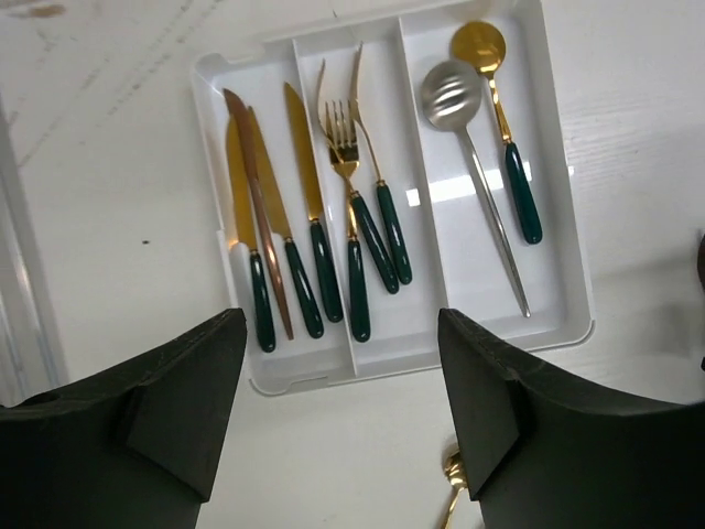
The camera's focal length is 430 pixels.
Query: If you edit the photo so the gold spoon near 478,44 and the fork near 342,135 trade places, would the gold spoon near 478,44 then be on the left or right of the fork near 342,135?
Result: left
Query: Should I tell a person facing the camera to turn to their right from the fork near 342,135 to find the silver spoon near 452,88?
Result: no
